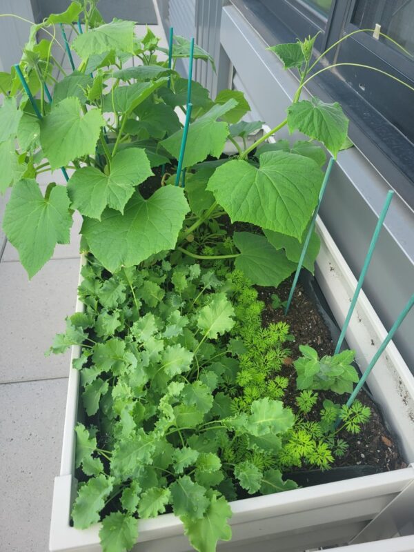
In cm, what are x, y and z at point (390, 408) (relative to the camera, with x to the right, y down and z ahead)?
(38, 27, 90)

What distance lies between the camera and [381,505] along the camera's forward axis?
786 mm

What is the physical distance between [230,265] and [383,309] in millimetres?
429

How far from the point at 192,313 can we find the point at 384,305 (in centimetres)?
43

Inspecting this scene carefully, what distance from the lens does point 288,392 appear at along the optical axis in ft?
3.16

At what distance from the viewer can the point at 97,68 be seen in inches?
36.1

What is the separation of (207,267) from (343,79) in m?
0.64

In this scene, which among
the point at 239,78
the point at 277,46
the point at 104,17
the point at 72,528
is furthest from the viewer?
the point at 104,17

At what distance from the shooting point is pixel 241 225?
51.9 inches

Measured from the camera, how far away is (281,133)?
54.1 inches

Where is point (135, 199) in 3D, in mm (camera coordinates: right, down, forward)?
(-147, -157, 906)

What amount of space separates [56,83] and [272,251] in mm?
619

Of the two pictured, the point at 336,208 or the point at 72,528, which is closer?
the point at 72,528

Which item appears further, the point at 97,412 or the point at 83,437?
the point at 97,412

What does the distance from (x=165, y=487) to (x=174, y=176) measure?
0.81m

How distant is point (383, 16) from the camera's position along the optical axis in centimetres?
106

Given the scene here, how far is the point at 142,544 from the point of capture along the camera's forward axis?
72cm

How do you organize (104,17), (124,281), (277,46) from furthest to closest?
(104,17)
(124,281)
(277,46)

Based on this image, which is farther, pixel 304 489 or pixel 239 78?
pixel 239 78

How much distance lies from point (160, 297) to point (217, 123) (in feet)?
1.32

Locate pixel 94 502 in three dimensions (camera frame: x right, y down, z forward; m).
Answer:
(-0.17, 0.35, 0.68)

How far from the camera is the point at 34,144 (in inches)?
34.1

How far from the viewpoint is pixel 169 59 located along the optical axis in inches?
42.1
